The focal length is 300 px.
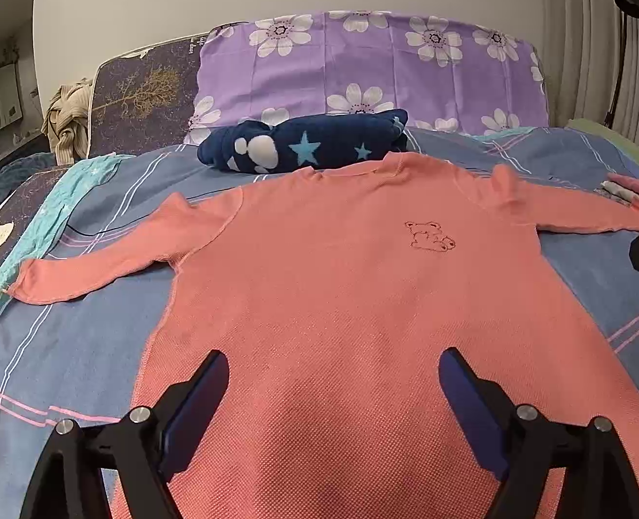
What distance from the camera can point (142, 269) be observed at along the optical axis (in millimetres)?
302

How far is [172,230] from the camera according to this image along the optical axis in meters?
0.340

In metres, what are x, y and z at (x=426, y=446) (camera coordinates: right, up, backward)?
(0.058, -0.102, -0.134)

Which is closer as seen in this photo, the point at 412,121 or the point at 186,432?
the point at 186,432

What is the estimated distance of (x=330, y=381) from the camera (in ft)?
0.574

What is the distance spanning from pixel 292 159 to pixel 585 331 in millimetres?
463

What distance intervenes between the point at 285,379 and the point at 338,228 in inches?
7.08

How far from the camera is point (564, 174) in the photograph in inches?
21.47

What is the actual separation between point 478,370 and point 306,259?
17.5 centimetres

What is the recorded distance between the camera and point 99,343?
22.0 centimetres

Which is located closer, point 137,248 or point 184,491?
point 184,491

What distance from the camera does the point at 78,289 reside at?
298 millimetres

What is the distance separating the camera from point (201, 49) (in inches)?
35.21

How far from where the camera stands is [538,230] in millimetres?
297

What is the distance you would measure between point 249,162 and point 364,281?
36.6 cm

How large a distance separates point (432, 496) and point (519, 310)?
0.165m

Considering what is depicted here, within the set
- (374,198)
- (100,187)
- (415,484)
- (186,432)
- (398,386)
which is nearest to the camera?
(186,432)

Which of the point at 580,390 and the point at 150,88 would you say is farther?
the point at 150,88

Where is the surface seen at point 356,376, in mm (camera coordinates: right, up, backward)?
(23, -73, -176)

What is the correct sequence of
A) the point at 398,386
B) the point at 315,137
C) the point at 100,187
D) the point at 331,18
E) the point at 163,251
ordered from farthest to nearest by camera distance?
the point at 331,18 → the point at 100,187 → the point at 315,137 → the point at 163,251 → the point at 398,386

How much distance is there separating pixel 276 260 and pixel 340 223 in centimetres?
8.7

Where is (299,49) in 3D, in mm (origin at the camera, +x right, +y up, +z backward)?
(-84, 766, -897)

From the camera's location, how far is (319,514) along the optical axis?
4.28 inches
